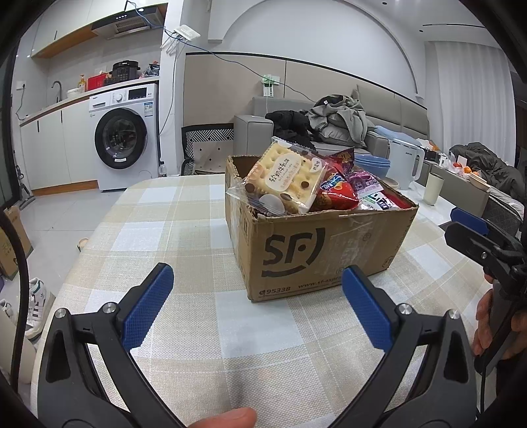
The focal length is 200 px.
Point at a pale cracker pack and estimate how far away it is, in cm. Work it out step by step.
Location: (284, 177)
Edge pixels: (254, 164), (315, 197)
Span in pixels = √((315 - 254)² + (197 - 164)²) = 69 px
Real span ≈ 7.6 cm
Distance = focal length × real span / span in pixels = 200 × 7.6 / 69 = 22.0 cm
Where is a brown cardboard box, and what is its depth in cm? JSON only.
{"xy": [316, 250], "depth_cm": 21.4}
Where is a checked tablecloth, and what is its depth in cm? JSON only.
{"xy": [171, 237], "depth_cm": 36.5}
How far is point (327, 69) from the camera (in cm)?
237.0
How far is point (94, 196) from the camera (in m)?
1.903
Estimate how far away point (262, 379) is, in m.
0.154
